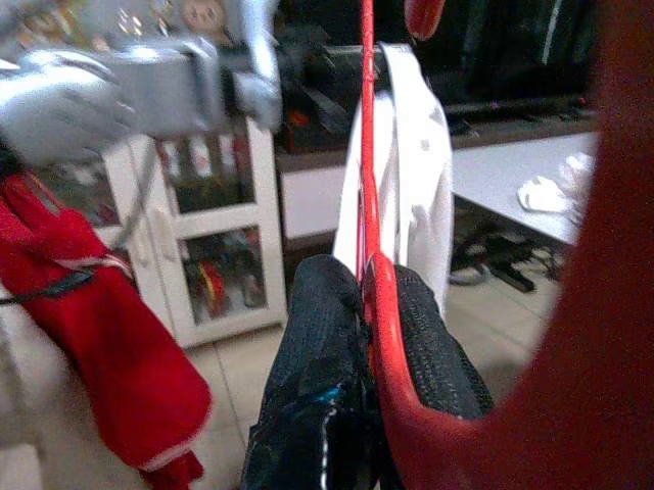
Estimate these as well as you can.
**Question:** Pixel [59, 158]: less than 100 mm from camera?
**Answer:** no

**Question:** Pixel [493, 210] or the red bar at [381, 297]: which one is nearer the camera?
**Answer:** Closer: the red bar at [381, 297]

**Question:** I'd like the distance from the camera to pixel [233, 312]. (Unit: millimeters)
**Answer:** 1270 mm or so.

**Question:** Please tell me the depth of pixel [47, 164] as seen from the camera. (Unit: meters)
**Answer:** 0.240 m or so.

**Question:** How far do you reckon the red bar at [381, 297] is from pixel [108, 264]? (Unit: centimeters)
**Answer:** It comes to 45.1 cm.

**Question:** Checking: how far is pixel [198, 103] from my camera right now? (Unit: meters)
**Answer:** It's roughly 0.251 m from the lens.

